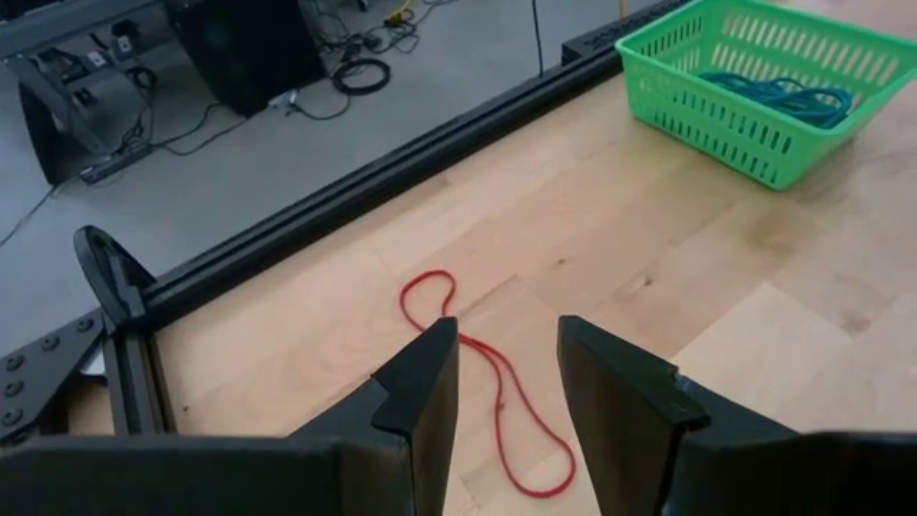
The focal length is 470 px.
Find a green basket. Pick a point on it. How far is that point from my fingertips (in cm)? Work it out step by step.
Where the fingertips would meet: pixel (505, 343), depth ≈ 11.0 cm
Green basket: pixel (760, 40), depth ≈ 34.0 cm
Ahead = object depth − fingertip depth = 34.0 − 11.0 = 23.0 cm
Right of the fingertips ≈ 21.0 cm
Down from the fingertips ≈ -18.3 cm
Distance = √(ahead² + right² + down²) = √(23.0² + 21.0² + (-18.3)²) = 36.1 cm
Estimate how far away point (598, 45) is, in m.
0.948
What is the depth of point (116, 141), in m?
2.095
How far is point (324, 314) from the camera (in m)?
0.285
